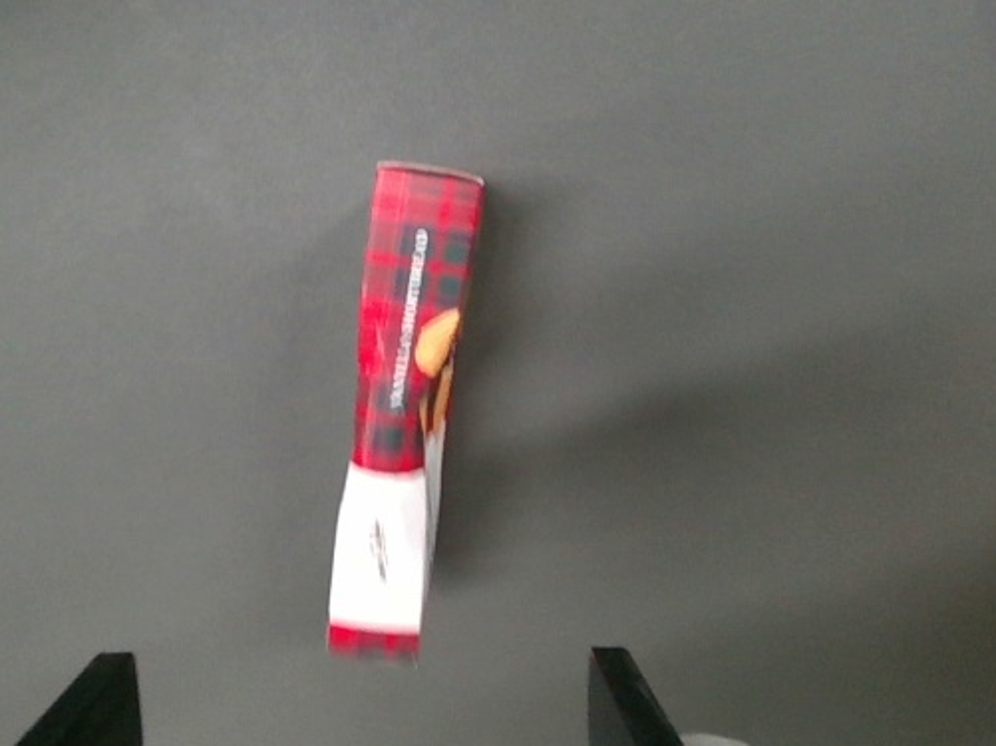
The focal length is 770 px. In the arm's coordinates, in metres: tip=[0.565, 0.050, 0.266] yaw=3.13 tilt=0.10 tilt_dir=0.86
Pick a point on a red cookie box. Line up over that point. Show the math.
Red cookie box: at (406, 408)
Going straight down, the gripper lands at: (406, 448)
Offset right in the picture ~ 0.000 m
Offset up in the picture ~ 0.016 m
Picture right, in the arm's axes = (cos(yaw), sin(yaw)) = (cos(3.13), sin(3.13)) = (-1.000, 0.012)
Picture up, in the arm's axes = (-sin(yaw), cos(yaw)) = (-0.012, -1.000)
Move = offset right * picture right + offset up * picture up = 0.000 * (-1.000, 0.012) + 0.016 * (-0.012, -1.000) = (0.000, -0.016) m
Target = tip + move = (0.565, 0.050) + (0.000, -0.016) = (0.565, 0.034) m
Length of the move = sqrt(0.000**2 + (-0.016)**2) = 0.016 m
Lined up before the move (within 0.02 m)? 0.016 < 0.02, so yes
